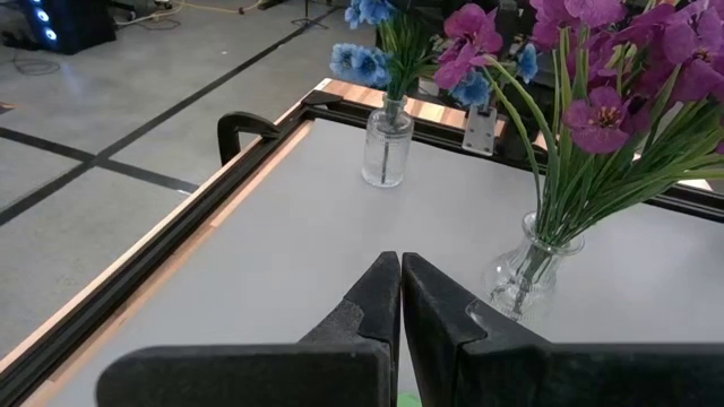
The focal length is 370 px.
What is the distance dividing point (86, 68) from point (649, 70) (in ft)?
11.62

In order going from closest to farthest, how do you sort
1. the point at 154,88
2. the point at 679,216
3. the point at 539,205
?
the point at 539,205 < the point at 679,216 < the point at 154,88

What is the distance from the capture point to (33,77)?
2542mm

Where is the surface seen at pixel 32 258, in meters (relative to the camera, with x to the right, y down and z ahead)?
(-1.311, 0.199, 1.424)

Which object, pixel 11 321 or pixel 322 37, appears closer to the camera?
pixel 11 321

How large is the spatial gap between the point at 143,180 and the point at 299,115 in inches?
61.48

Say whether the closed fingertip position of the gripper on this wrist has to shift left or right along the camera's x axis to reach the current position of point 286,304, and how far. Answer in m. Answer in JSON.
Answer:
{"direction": "left", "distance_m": 0.091}

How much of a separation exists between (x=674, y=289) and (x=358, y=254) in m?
0.39

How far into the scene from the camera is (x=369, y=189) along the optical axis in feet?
1.73

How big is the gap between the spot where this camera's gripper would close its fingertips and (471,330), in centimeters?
4.8

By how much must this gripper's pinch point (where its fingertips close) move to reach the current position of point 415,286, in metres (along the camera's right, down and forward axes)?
(0.001, -0.001, -0.026)

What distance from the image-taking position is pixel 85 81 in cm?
256.4

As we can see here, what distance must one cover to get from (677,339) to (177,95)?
2.87 m

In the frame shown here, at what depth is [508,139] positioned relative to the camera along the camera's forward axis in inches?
23.52

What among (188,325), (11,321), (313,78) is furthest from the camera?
(313,78)

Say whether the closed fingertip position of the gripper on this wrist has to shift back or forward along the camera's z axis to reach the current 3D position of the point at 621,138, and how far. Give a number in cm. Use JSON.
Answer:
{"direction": "forward", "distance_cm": 7.7}

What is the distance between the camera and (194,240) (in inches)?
16.76

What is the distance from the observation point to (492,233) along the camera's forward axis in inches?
19.10

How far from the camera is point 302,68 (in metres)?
3.14

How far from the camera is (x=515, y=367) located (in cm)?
4.1

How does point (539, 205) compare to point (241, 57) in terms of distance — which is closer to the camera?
point (539, 205)

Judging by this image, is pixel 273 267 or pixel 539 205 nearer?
pixel 539 205

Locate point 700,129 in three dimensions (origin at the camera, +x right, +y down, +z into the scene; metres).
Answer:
(0.172, -0.040, 0.187)

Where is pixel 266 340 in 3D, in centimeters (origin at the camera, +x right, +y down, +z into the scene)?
(-9.4, 12.6, 34.4)

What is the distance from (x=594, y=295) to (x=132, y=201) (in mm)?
1886

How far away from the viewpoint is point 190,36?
3.43m

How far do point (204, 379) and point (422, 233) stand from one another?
447 mm
